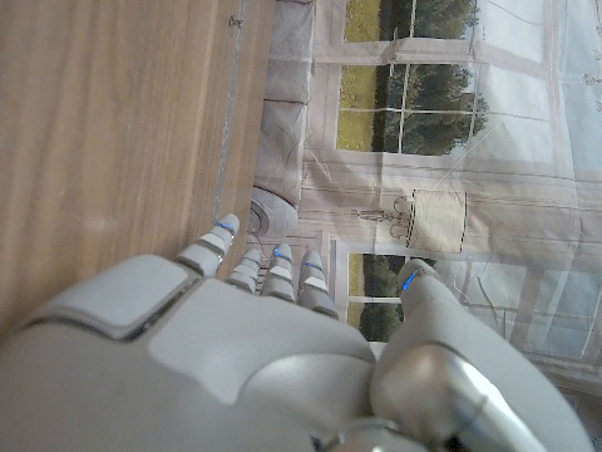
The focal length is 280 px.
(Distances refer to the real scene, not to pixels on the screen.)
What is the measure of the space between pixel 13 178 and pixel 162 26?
99 millimetres

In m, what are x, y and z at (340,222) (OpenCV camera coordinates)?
(0.079, -0.005, 0.571)

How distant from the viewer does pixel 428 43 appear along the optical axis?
533mm

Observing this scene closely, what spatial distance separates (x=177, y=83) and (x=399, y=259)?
520 mm

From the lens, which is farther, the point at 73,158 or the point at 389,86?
the point at 389,86

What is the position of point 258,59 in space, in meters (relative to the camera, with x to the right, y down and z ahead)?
(-0.064, -0.231, 0.427)

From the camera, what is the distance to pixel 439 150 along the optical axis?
1.813 ft

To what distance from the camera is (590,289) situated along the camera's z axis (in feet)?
1.826

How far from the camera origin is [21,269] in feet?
0.238

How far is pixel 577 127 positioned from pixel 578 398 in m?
0.521

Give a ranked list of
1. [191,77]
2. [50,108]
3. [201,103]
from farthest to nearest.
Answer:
[201,103]
[191,77]
[50,108]

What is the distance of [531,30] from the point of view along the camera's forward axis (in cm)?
57.9

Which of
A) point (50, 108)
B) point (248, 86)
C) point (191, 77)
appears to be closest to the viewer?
point (50, 108)

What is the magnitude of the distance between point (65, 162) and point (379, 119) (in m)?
0.544

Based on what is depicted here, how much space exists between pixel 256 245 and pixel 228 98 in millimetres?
309

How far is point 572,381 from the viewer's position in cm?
59.4

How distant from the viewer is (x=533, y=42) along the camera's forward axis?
577 millimetres

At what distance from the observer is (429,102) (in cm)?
54.4

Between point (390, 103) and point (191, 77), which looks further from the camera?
point (390, 103)

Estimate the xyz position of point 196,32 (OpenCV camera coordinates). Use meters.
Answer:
(-0.064, -0.109, 0.173)

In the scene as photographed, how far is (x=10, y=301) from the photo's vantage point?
70 millimetres

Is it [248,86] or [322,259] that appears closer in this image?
[248,86]

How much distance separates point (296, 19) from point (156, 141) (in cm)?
54.6
